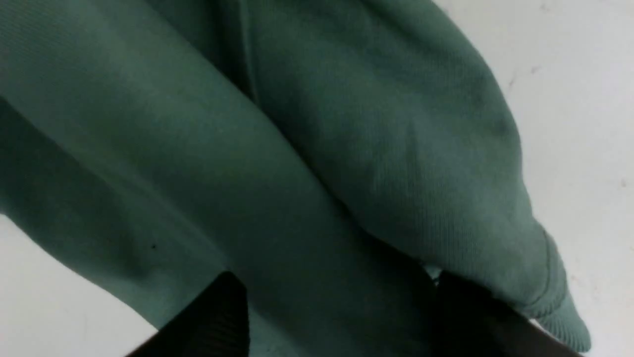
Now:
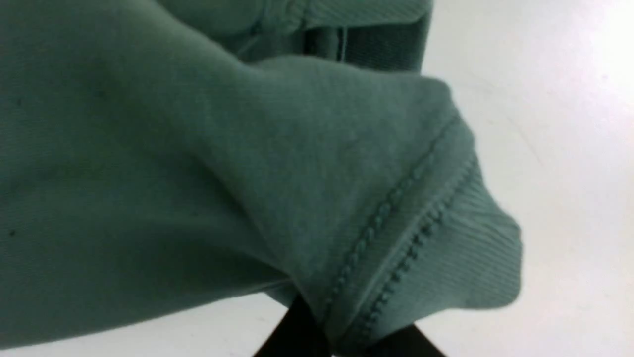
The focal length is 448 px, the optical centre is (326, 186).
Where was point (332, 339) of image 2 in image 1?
on the gripper
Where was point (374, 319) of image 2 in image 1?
on the gripper
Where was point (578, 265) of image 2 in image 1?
out of view
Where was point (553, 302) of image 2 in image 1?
out of view
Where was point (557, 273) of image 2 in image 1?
out of view
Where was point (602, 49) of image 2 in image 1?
out of view
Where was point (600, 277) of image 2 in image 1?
out of view
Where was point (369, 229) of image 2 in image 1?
moved
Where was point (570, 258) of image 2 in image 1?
out of view
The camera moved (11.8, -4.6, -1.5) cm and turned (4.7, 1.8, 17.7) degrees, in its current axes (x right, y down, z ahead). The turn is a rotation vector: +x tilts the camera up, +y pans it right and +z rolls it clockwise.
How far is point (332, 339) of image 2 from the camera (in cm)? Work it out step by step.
In image 1: it moves with the camera, so can't triangulate
Depth ≈ 8.5 cm
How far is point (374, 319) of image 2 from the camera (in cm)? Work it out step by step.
In image 1: it moves with the camera, so can't triangulate
Depth ≈ 8.6 cm
